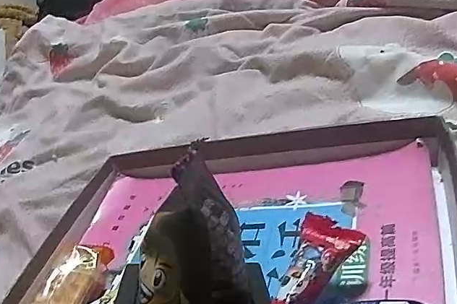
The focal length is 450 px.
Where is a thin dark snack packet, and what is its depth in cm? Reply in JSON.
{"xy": [194, 277], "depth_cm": 10.1}
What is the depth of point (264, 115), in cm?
44.2
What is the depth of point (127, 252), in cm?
34.5
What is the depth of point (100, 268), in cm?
31.7
